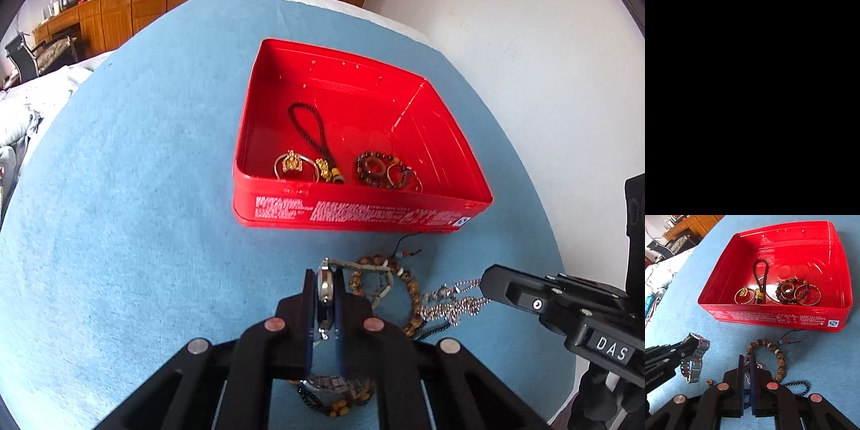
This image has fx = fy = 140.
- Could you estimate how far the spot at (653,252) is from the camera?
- I'd estimate 2074 millimeters.
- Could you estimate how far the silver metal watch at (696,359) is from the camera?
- I'd estimate 168 millimeters.
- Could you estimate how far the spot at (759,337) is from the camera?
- I'd estimate 231 millimeters.
